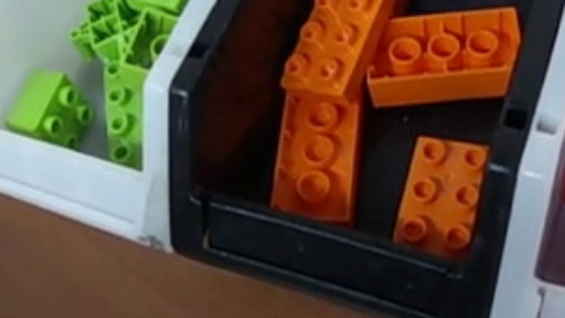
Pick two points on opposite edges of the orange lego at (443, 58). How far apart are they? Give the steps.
Physical size ≈ 3.7 cm
Edge pixels: (439, 13), (447, 100)
Size in pixels = √((447 − 439)² + (100 − 13)²) = 87 px
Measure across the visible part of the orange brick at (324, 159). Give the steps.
Physical size ≈ 3.2 cm
Edge pixels: (278, 154), (356, 163)
Size in pixels = √((356 − 278)² + (163 − 154)²) = 79 px
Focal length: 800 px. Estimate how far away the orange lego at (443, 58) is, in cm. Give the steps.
Distance = focal length × physical size / size in pixels = 800 × 3.7 / 87 = 34.0 cm
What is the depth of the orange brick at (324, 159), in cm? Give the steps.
Distance = focal length × physical size / size in pixels = 800 × 3.2 / 79 = 32.4 cm
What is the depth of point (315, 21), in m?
0.32
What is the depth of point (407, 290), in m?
0.26
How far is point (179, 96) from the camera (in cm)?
25.9
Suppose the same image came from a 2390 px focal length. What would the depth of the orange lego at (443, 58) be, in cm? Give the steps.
Distance = focal length × physical size / size in pixels = 2390 × 3.7 / 87 = 101.6 cm
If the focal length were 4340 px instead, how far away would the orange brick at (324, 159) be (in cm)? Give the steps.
Distance = focal length × physical size / size in pixels = 4340 × 3.2 / 79 = 175.8 cm
